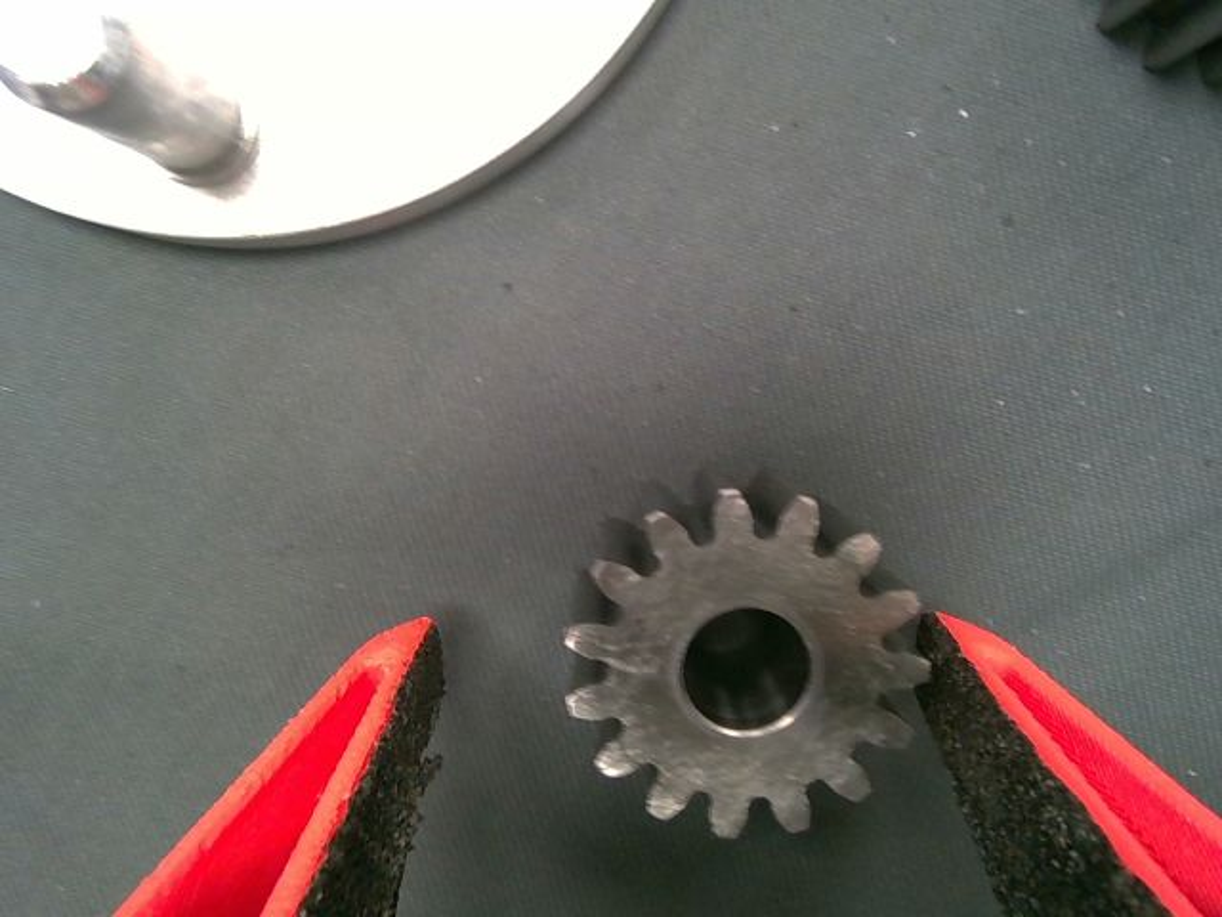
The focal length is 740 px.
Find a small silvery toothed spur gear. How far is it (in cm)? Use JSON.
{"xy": [745, 654], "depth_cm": 9.2}
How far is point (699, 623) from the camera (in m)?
0.083
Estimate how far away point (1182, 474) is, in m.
0.105
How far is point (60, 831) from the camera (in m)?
0.114
